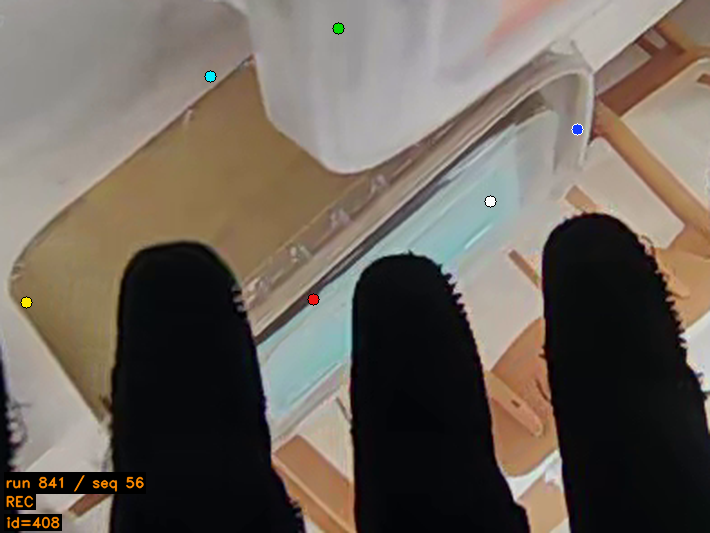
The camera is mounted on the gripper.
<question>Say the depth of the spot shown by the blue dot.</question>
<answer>Approx. 30.5cm</answer>
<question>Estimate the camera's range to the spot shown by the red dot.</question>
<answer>Approx. 26.7cm</answer>
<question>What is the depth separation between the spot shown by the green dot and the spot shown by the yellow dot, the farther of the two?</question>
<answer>Approx. 12.8cm</answer>
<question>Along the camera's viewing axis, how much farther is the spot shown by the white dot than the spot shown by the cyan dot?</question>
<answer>Approx. 4.0cm</answer>
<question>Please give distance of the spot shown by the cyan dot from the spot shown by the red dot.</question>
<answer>Approx. 6.3cm</answer>
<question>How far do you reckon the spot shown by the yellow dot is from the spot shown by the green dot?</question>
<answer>Approx. 15.6cm</answer>
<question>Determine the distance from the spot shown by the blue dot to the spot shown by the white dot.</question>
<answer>Approx. 3.8cm</answer>
